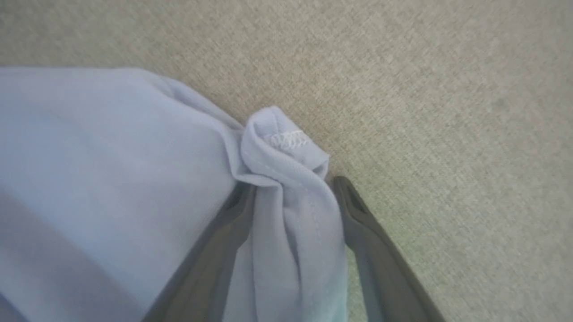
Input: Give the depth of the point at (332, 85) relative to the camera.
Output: 3.4 inches
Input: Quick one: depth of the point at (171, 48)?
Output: 3.2 inches
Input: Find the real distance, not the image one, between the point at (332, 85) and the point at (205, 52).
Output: 2.0 inches
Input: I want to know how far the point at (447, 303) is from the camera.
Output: 3.8 inches
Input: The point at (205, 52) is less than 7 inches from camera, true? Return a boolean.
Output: true
